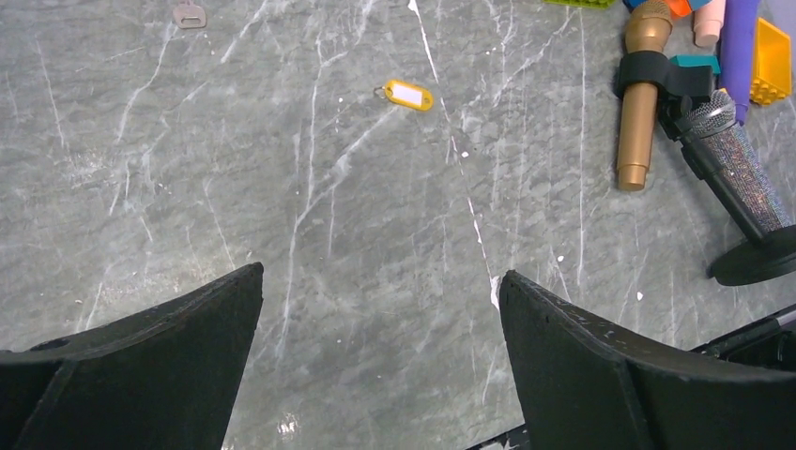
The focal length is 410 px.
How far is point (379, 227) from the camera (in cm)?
35.4
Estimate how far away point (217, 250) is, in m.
0.309
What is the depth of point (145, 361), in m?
0.080
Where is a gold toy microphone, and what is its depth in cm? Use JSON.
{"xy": [648, 32], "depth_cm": 45.7}
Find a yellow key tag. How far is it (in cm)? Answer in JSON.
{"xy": [402, 93], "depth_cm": 38.1}
